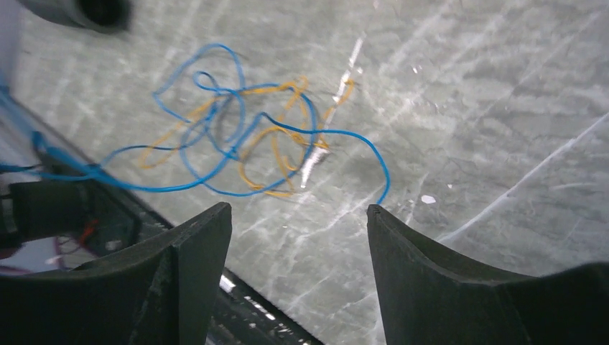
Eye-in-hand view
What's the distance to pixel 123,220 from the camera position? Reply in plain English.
The camera sees pixel 123,220 at a depth of 327 mm.
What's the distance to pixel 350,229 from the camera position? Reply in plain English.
The camera sees pixel 350,229 at a depth of 222 mm.
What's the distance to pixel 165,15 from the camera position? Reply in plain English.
The camera sees pixel 165,15 at a depth of 303 mm.
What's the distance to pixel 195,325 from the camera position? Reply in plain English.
The camera sees pixel 195,325 at a depth of 101 mm.
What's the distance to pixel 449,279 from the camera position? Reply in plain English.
The camera sees pixel 449,279 at a depth of 61 mm.
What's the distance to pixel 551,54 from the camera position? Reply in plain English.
The camera sees pixel 551,54 at a depth of 165 mm.
